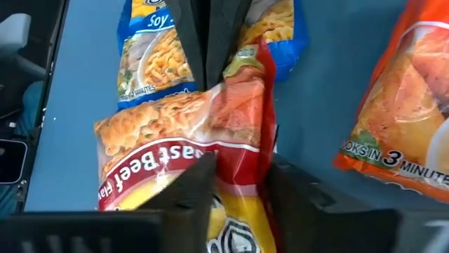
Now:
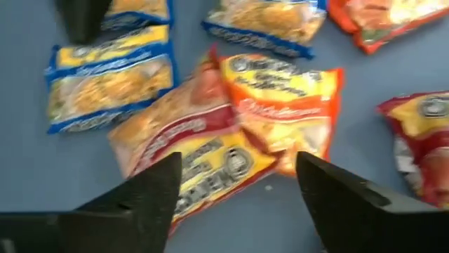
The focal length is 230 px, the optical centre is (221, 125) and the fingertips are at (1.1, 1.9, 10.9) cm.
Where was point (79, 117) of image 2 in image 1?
[151, 93]
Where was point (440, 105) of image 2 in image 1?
out of view
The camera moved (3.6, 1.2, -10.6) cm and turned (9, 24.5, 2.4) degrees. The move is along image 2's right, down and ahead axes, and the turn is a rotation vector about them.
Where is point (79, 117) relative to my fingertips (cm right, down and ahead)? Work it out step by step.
Same point in image 1: (151, 93)
Lens distortion: small
Without the rotation = (151, 93) rotated by (-9, -24.5, -2.4) degrees = (19, 132)
Shift in x = 19 - 79 = -60 px
Pixels from centre = 19 - 221 = -202 px
Depth = (focal length × move right - pixels from centre × move ahead) / shift = (230 × 3.6 - (-202) × (-10.6)) / (-60) = (828 - 2141.2) / (-60) = -1313.2 / (-60) = 21.9 cm
Right of the camera ≈ -13.7 cm
Down from the camera ≈ -0.7 cm
From the fingertips = (right, down, depth) - fingertips = (-13.7, -0.7, 21.9) - (1.1, 1.9, 10.9) = (-14.8, -2.6, 11.0) cm
Between the fingers? no
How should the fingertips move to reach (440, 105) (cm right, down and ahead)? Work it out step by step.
Same point in image 1: out of view, so can't triangulate
Depth by eye ≈ 19.6 cm
Right of the camera ≈ 18.9 cm
Down from the camera ≈ -1.7 cm
From the fingertips = (right, down, depth) - fingertips = (18.9, -1.7, 19.6) - (1.1, 1.9, 10.9) = (17.8, -3.6, 8.7) cm
Between the fingers? no
